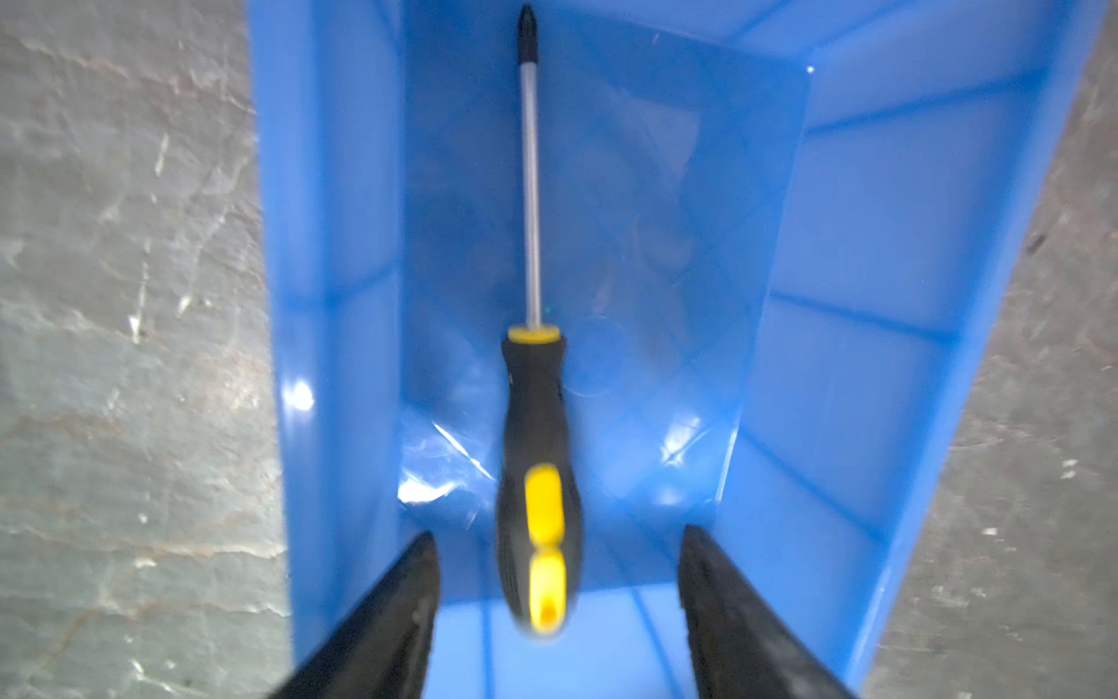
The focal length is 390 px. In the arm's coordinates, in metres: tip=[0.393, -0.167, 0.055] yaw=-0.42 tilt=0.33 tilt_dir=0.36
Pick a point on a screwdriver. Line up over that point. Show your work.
Screwdriver: pixel (537, 551)
Going straight down, the gripper lands at: (549, 541)
Gap right in the picture: about -0.003 m
Gap up in the picture: about -0.003 m
Picture right, in the arm's axes = (cos(yaw), sin(yaw)) = (cos(-0.42), sin(-0.42)) = (0.913, -0.408)
Picture up, in the arm's axes = (-sin(yaw), cos(yaw)) = (0.408, 0.913)
Move = gap right * picture right + gap up * picture up = -0.003 * (0.913, -0.408) + (-0.003) * (0.408, 0.913) = (-0.004, -0.002) m
Target = tip + move = (0.393, -0.167) + (-0.004, -0.002) = (0.389, -0.169) m
Length of the move = sqrt((-0.004)^2 + (-0.002)^2) = 0.004 m
Lined up before moving (within 0.02 m)? 0.004 < 0.02, so yes
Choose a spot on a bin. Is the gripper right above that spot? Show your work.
Bin: pixel (793, 158)
Going straight down, the gripper lands at: (549, 541)
Gap right in the picture: about 0.088 m
Gap up in the picture: about 0.093 m
Picture right, in the arm's axes = (cos(yaw), sin(yaw)) = (cos(-0.42), sin(-0.42)) = (0.913, -0.408)
Picture up, in the arm's axes = (-sin(yaw), cos(yaw)) = (0.408, 0.913)
Move = gap right * picture right + gap up * picture up = 0.088 * (0.913, -0.408) + 0.093 * (0.408, 0.913) = (0.118, 0.049) m
Target = tip + move = (0.393, -0.167) + (0.118, 0.049) = (0.511, -0.118) m
Length of the move = sqrt(0.118^2 + 0.049^2) = 0.128 m
Lined up (within 0.02 m)? 0.128 >= 0.02, so no
